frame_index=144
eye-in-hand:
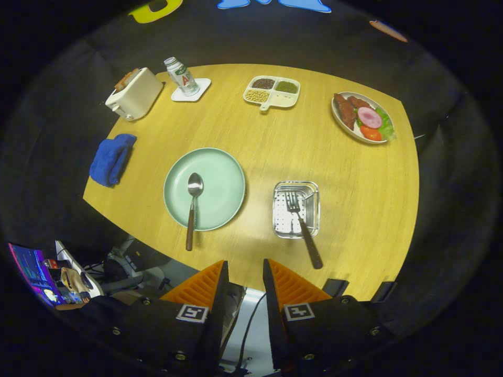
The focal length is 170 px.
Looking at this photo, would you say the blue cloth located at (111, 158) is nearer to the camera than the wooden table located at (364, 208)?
no
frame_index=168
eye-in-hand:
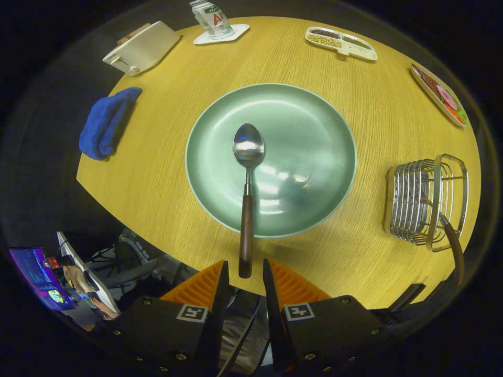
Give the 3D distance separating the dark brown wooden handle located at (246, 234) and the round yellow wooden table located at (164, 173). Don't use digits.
eighteen centimetres
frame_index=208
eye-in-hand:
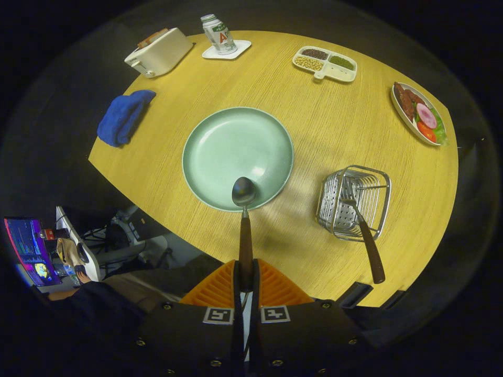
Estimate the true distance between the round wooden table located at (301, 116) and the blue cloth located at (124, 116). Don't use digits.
forty-four centimetres
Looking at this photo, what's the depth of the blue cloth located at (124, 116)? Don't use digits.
thirty-two centimetres
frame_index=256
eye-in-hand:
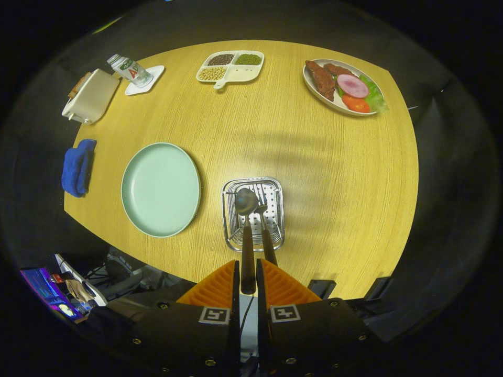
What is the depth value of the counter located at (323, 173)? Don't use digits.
thirty centimetres
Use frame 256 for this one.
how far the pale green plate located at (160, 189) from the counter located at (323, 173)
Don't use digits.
thirty-three centimetres
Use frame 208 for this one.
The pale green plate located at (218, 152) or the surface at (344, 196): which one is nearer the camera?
the surface at (344, 196)
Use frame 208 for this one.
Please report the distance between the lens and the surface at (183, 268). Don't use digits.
fifty-four centimetres
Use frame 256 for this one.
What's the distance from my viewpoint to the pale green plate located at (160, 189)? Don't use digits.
thirty-three centimetres
